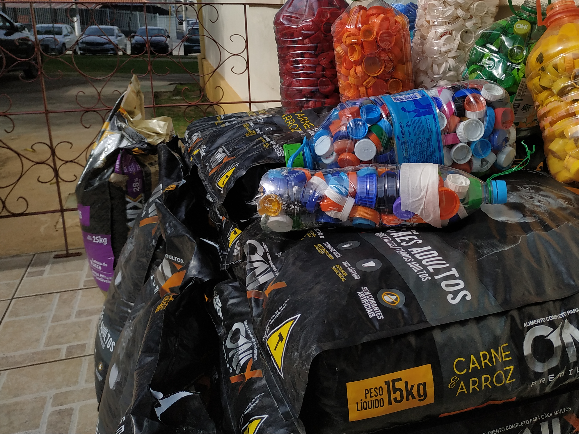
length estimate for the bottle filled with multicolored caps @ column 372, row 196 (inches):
13.3
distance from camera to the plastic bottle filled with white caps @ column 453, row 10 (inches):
42.9
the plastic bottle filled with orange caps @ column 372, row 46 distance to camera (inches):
41.5
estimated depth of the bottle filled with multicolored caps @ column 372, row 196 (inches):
32.0
